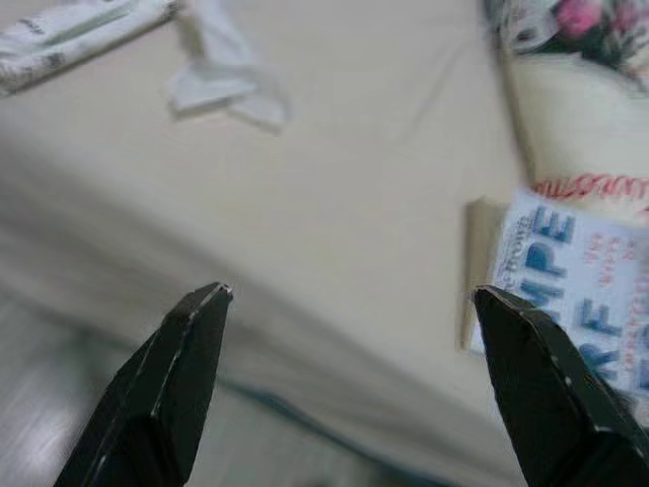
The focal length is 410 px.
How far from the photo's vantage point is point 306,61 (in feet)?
1.111

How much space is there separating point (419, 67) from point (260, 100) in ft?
0.667

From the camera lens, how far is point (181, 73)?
281 millimetres

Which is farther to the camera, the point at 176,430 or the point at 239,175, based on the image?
the point at 239,175

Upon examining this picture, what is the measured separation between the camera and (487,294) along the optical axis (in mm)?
106

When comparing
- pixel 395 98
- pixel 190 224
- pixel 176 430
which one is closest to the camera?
pixel 176 430

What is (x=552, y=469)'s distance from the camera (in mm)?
72

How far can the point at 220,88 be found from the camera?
0.291 meters

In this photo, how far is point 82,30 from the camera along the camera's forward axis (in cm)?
26.6

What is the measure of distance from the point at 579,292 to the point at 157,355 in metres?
0.355

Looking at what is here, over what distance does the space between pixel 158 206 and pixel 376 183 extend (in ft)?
0.529

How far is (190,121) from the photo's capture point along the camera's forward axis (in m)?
0.274

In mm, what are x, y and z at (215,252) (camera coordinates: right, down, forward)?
(-75, 6, 276)

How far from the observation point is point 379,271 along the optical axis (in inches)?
11.62

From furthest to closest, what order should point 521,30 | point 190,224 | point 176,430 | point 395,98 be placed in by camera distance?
point 521,30, point 395,98, point 190,224, point 176,430

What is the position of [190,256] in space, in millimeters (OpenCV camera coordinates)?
(-95, 9, 284)

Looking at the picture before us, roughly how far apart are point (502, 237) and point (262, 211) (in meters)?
0.212

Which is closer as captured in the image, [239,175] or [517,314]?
[517,314]

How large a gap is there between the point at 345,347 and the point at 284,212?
105 mm

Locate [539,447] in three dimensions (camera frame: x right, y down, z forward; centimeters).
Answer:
(3.9, 3.8, 7.6)

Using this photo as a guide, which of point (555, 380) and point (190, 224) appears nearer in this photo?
point (555, 380)

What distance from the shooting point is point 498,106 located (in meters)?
0.465

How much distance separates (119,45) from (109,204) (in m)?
0.106
